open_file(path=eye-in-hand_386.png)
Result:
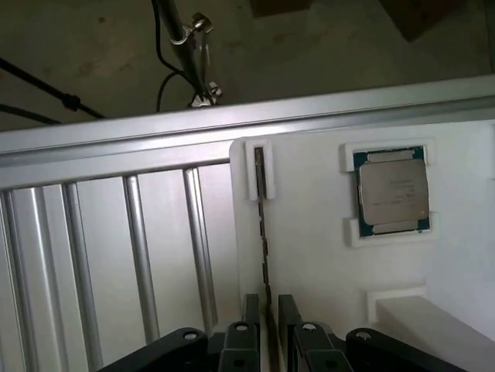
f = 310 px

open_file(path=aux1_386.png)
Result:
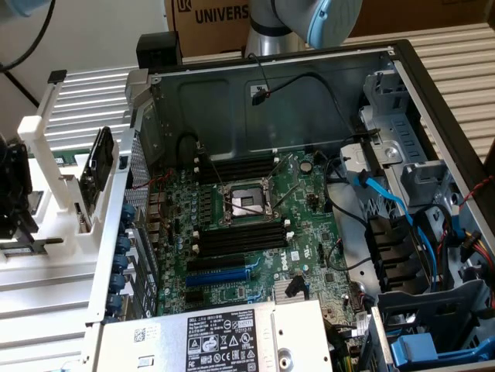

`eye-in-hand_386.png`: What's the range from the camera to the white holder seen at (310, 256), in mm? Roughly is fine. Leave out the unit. 196
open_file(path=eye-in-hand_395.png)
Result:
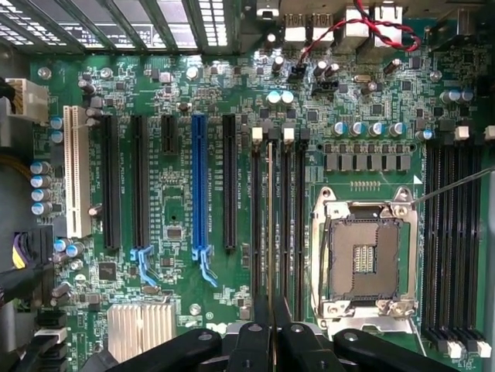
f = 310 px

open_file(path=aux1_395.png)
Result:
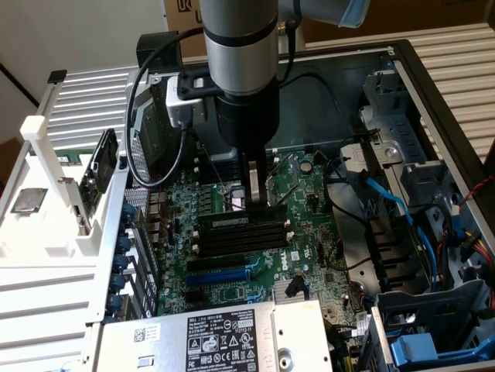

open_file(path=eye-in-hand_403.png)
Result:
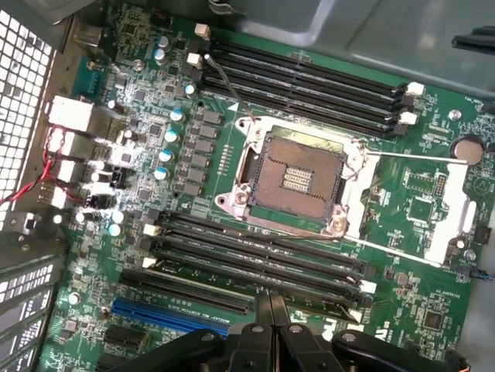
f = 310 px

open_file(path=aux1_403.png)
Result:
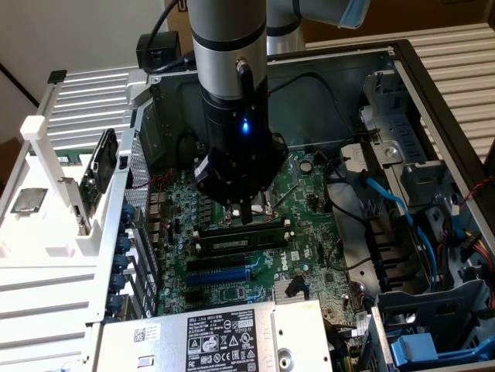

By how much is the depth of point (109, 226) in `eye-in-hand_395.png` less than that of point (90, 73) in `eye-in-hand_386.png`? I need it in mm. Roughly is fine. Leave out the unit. 811
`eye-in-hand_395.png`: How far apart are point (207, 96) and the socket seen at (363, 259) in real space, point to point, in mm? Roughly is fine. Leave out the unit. 160
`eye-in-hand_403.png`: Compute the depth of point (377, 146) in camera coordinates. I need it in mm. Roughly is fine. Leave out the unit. 218
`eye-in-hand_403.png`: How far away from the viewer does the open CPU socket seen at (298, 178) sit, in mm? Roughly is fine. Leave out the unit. 216
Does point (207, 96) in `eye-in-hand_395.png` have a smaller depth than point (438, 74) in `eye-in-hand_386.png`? yes
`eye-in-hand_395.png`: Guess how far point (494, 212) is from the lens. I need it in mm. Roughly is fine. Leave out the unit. 218
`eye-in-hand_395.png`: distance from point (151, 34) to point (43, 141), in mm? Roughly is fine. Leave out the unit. 105
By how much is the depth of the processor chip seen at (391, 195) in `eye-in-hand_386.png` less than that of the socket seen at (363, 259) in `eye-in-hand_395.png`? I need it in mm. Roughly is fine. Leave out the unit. 32
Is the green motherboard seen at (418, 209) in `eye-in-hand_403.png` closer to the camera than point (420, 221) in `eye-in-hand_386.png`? no
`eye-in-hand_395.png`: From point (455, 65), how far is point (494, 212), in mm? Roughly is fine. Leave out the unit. 109
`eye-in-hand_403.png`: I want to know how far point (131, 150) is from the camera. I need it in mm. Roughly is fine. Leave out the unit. 216
